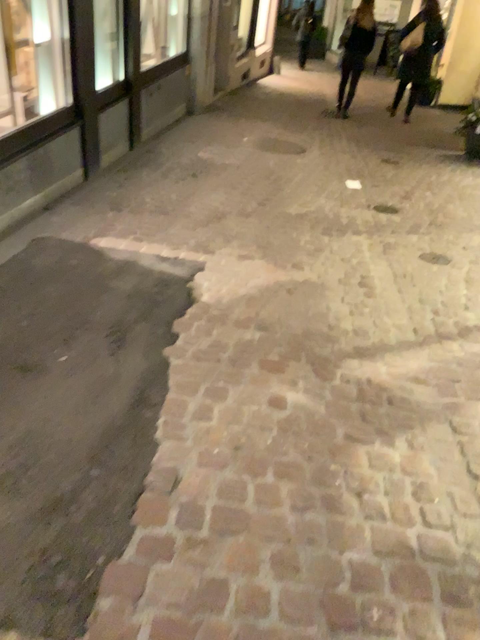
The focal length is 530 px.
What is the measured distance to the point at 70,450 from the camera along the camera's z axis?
163 centimetres

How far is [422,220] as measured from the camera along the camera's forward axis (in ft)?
13.8

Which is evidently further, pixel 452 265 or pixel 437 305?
pixel 452 265

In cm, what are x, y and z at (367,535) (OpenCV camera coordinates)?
(35, 61, 148)

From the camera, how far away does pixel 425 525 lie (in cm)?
154

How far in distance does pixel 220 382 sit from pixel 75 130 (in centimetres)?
242

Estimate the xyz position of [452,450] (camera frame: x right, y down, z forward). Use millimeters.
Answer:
(739, 474, 1852)

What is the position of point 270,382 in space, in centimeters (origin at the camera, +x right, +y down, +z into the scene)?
(12, 27, 207)

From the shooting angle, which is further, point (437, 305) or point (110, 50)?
point (110, 50)

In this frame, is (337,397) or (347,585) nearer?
(347,585)

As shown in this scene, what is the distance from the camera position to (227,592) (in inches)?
50.3

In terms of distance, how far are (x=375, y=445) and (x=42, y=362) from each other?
1.24 meters

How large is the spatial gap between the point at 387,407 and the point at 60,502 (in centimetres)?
120

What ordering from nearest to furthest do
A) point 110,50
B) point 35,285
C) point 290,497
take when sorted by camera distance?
point 290,497, point 35,285, point 110,50

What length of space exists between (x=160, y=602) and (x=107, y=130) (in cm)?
402

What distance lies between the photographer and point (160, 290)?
263 centimetres

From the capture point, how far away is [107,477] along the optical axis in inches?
61.1

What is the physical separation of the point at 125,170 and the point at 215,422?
3161 millimetres

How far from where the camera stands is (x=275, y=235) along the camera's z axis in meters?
3.56

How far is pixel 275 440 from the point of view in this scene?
1783 mm

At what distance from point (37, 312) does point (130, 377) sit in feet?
2.01

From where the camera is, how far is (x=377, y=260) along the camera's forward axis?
11.1 ft

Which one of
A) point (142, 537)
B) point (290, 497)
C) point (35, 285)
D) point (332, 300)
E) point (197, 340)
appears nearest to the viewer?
point (142, 537)
